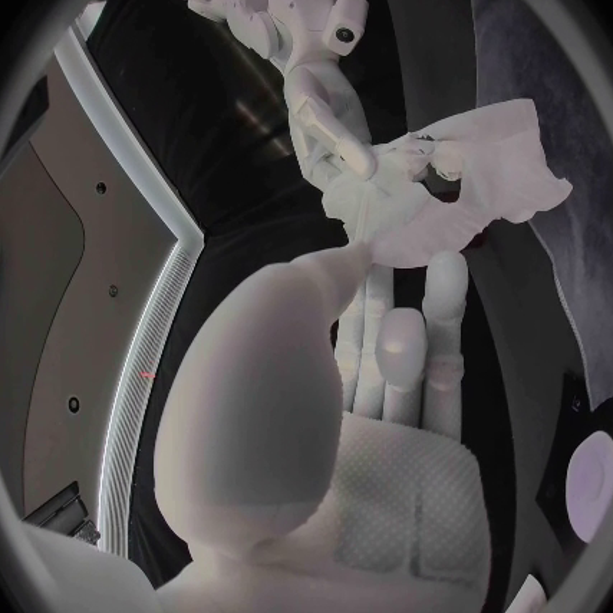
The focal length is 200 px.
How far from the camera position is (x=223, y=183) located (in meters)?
1.165

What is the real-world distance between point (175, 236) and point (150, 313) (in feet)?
1.646

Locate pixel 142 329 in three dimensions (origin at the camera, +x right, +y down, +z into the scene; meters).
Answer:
(-1.036, 0.103, 0.976)

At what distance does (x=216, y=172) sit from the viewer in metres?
1.114

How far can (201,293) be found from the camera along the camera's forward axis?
1120 mm

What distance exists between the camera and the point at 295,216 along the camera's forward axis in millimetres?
1082

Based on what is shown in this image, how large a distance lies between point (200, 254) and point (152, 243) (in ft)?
1.270

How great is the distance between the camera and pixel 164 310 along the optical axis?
112.1 centimetres

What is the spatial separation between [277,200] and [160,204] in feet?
2.817

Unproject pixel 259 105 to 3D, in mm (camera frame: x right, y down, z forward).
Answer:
(-250, -840, 802)

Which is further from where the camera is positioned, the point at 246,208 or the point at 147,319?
the point at 246,208

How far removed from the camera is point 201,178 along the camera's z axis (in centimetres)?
114.6

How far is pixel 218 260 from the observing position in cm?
121.7

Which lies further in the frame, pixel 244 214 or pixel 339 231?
pixel 244 214

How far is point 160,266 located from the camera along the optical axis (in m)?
1.142

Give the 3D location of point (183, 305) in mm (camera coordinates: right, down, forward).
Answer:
(-834, -16, 1167)

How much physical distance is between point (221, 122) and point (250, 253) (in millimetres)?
649

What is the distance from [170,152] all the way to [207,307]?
0.933 metres

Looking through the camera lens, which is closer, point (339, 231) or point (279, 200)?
point (339, 231)

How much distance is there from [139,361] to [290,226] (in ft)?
3.703

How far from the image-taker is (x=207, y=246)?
4.617 ft
